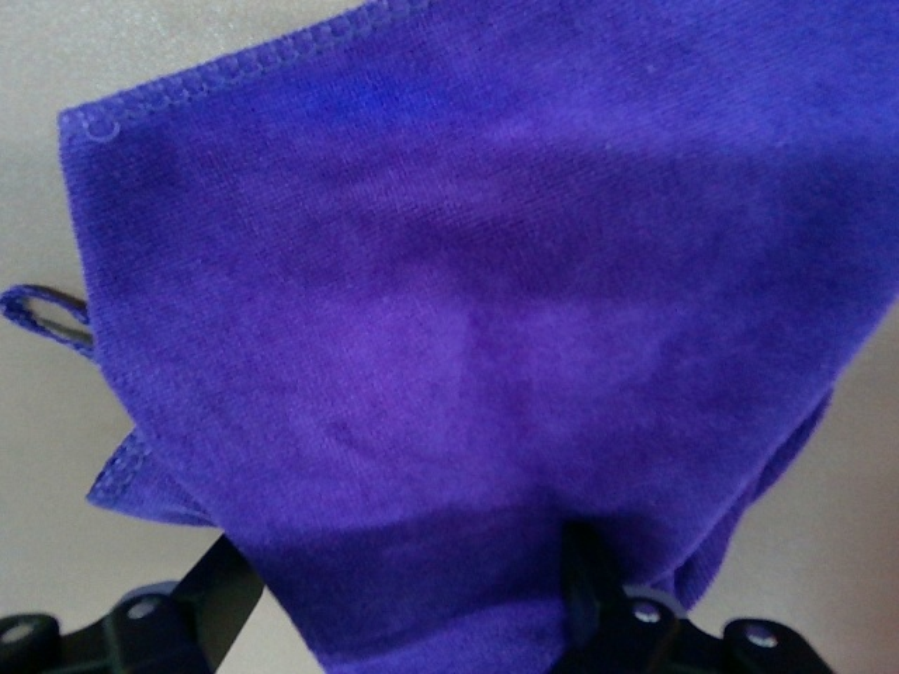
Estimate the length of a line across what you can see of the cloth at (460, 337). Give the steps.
Real size ≈ 17.1 cm
Opposite edges: (94, 337), (864, 337)
Size in the image = 864 - 94 = 770 px
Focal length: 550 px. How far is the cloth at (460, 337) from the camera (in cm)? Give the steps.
Distance from the camera = focal length · real size / size in the image = 550 · 17.1 / 770 = 12.2 cm
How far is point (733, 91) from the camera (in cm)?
11.3
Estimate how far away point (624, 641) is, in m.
0.10
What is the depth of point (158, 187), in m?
0.11
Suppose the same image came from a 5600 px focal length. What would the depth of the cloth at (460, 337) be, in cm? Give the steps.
Distance from the camera = focal length · real size / size in the image = 5600 · 17.1 / 770 = 124.4 cm
